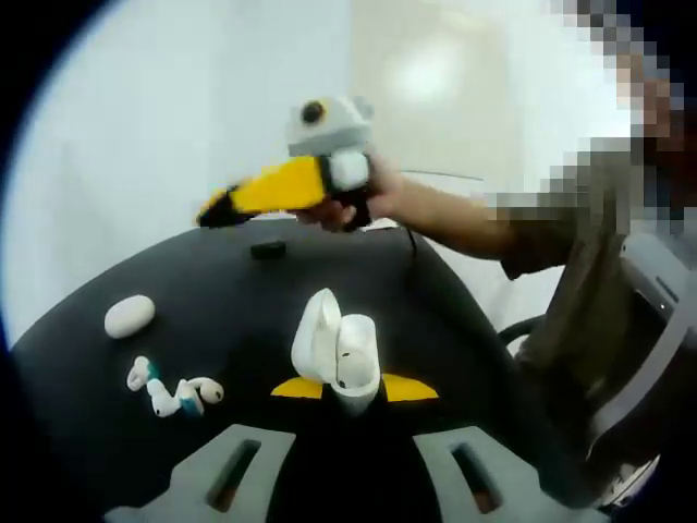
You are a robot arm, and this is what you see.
What distance separates the black table at column 218, row 294 from the camera? Report lengths in m. Digits only. Answer: 0.219
What distance separates point column 265, row 203 from the camera? Report lengths in m. Digits only. Answer: 0.097
What distance separates point column 244, row 354 from the camera? Report lengths in m. Digits only. Answer: 0.139
What distance separates the open white charging case at column 338, row 354 from the camera? Report lengths in m. Digits only. Answer: 0.103
What distance separates point column 313, row 242 from the camera? Report lengths in m. Digits only. Answer: 0.418
What distance separates point column 447, row 229 from the camera? Report lengths in m. Digits only. Answer: 0.256
Range to point column 286, row 275? Report lengths in m. Digits only. Answer: 0.273
What distance is point column 513, row 155 from the camera at? Report lengths in m. Digits only. Answer: 0.609
